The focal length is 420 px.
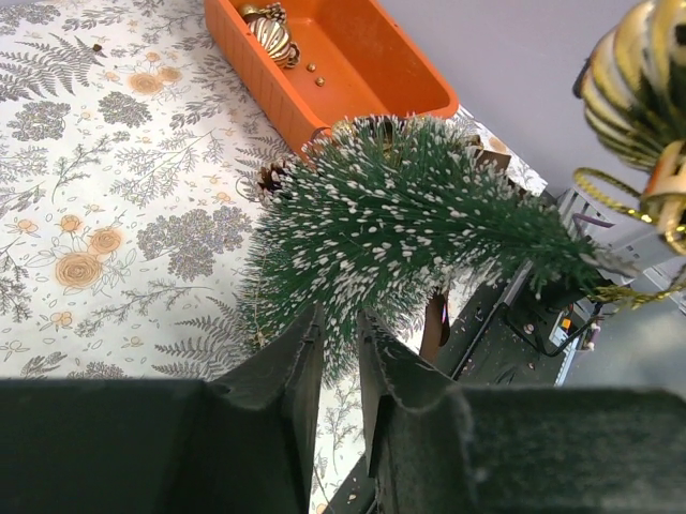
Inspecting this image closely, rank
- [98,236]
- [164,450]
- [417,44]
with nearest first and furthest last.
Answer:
[164,450] < [98,236] < [417,44]

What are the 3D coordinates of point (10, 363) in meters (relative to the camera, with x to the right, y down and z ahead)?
(-0.287, 0.088, 0.355)

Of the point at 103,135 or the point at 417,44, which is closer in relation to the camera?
the point at 103,135

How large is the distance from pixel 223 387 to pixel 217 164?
1.667 ft

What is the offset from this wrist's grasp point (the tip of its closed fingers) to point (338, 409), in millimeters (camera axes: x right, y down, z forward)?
(-5, 139, 295)

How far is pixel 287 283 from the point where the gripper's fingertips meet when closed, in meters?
0.027

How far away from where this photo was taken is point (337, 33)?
2.436ft

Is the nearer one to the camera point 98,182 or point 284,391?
point 284,391

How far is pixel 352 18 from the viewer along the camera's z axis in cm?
71.4

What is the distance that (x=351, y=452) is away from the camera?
0.428m

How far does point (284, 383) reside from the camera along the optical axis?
0.079m

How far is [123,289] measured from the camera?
420mm

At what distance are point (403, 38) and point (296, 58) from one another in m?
0.174

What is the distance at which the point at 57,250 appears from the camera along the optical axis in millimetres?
414

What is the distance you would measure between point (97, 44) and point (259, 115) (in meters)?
0.232

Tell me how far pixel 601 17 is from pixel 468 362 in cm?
58.5

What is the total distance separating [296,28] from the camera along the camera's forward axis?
0.742 m

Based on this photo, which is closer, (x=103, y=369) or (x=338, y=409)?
(x=103, y=369)

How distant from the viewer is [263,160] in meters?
0.573

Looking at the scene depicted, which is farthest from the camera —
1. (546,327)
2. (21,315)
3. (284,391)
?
(546,327)

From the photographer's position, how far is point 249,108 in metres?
0.611

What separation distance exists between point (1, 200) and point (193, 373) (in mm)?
262

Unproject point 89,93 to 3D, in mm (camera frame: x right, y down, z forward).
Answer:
(-320, -210, 519)

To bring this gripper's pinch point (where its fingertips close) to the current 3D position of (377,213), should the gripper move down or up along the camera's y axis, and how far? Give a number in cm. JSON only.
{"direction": "up", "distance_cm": 3.3}

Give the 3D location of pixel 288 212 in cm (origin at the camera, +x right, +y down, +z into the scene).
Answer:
(-2.1, -1.8, 15.7)

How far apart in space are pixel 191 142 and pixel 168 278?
0.653 feet

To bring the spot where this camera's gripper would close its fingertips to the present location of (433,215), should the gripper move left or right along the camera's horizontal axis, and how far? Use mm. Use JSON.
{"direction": "right", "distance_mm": 23}
